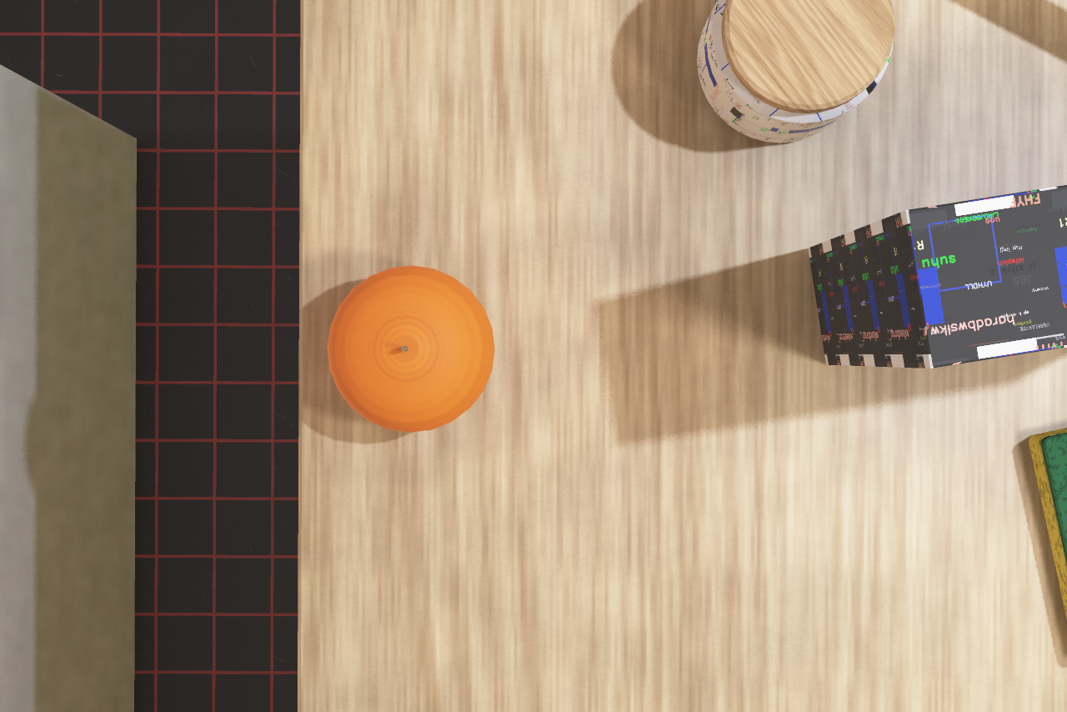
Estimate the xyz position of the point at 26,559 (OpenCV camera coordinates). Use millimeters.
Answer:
(-383, 153, 1232)

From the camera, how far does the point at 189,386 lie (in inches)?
61.73

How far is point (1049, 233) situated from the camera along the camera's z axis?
2.021ft

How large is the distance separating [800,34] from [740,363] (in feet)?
0.588

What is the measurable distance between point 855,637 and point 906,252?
282 mm

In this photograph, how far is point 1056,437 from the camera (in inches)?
31.92

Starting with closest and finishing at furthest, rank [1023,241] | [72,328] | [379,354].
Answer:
[1023,241] → [379,354] → [72,328]

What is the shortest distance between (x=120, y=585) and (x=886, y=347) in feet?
3.302

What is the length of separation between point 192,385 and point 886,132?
0.902m

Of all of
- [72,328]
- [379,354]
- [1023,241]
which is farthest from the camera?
[72,328]

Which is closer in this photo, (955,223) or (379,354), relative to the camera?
(955,223)

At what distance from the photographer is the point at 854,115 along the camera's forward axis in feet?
2.747

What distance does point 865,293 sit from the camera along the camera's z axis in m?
0.713

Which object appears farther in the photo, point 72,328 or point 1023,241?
point 72,328

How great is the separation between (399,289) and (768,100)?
7.59 inches

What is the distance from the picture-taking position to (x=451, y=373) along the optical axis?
768 millimetres

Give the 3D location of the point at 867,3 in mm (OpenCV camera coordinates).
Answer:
(152, -160, 740)

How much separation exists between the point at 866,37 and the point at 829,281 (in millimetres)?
120

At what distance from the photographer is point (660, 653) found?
2.748 ft

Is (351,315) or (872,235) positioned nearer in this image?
(872,235)

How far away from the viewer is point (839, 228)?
2.747ft

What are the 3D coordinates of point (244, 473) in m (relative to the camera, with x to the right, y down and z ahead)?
(-0.278, 0.113, 1.568)

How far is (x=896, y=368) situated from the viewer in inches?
32.97
